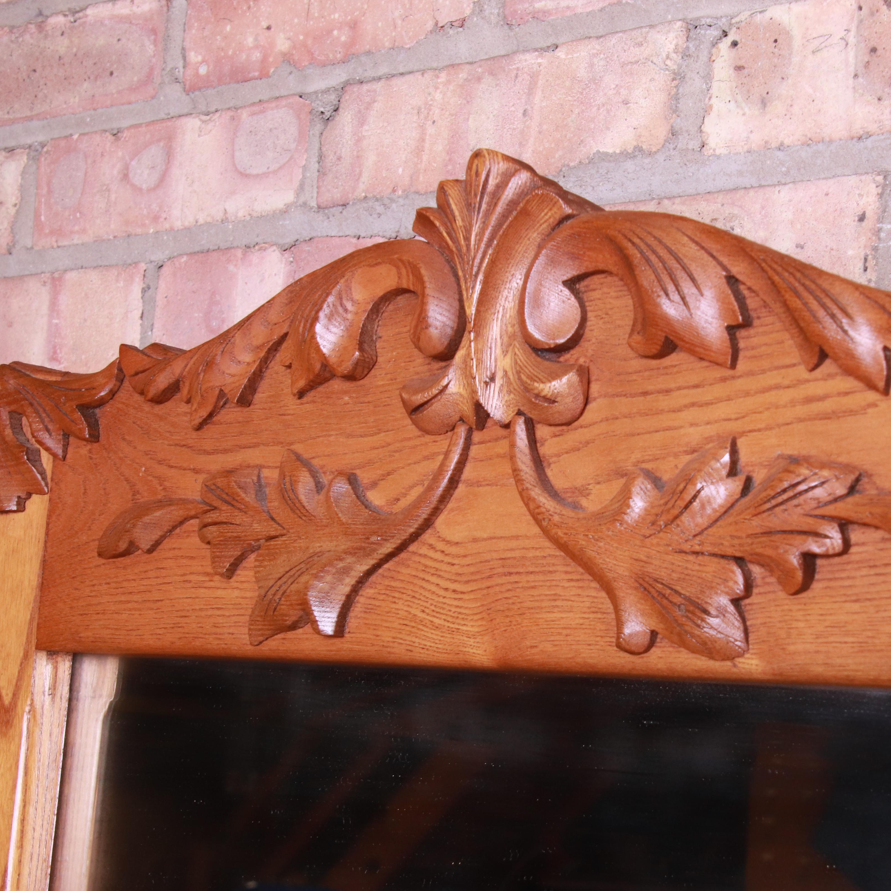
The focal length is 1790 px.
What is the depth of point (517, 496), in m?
0.775
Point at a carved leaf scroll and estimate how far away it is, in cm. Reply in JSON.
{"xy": [747, 524], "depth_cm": 71.5}
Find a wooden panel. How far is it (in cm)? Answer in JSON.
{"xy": [667, 424], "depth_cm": 74.2}
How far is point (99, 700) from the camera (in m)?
0.901
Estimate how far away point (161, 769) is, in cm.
88.3
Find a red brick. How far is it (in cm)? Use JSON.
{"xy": [503, 113], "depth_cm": 99.0}
